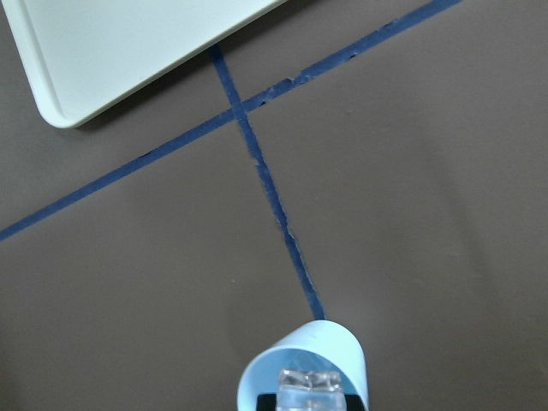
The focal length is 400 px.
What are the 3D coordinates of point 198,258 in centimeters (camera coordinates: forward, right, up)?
(33.6, -6.5, -4.6)

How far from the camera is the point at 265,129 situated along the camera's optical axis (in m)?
0.315

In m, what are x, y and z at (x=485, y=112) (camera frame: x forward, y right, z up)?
(0.267, 0.142, 0.062)

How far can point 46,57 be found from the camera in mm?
379

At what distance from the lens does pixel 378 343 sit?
29.2 centimetres

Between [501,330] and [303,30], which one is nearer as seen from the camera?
[501,330]

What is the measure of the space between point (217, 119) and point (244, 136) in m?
0.028

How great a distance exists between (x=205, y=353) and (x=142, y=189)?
15.2 cm

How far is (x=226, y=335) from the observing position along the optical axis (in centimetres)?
32.9

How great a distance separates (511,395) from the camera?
0.266 meters

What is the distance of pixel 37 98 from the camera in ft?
1.224

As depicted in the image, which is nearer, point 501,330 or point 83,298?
point 501,330

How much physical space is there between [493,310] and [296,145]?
7.11 inches

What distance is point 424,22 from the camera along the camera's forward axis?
0.278m

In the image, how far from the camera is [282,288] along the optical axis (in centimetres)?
31.4

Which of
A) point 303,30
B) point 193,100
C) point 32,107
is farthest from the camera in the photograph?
point 32,107

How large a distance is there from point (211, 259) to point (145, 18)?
0.216 metres

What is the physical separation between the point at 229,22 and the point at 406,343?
0.921 ft

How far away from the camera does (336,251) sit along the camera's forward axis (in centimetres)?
30.0

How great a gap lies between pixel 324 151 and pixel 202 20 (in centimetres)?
15.0

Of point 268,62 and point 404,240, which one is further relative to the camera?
point 268,62

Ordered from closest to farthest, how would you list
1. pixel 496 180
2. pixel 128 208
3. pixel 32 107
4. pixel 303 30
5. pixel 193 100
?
pixel 496 180 < pixel 303 30 < pixel 193 100 < pixel 128 208 < pixel 32 107

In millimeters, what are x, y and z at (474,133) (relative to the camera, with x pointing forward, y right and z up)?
(270, 136, 48)
